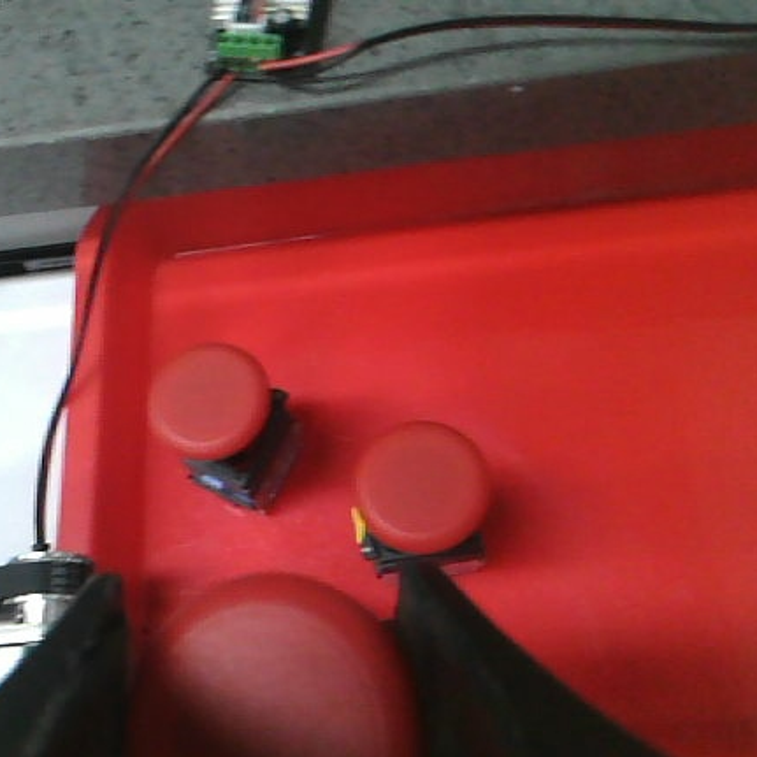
Does the red button @ [424, 487] span less than 0.6 inches in width? Reply YES or NO.
NO
To place the red button @ [424, 487] at the red tray @ [622, 350], which direction across the image would it travel, left or right?
Right
I need the image direction: is the red tray @ [622, 350] up or down from the red button @ [424, 487] in this shot?
Up
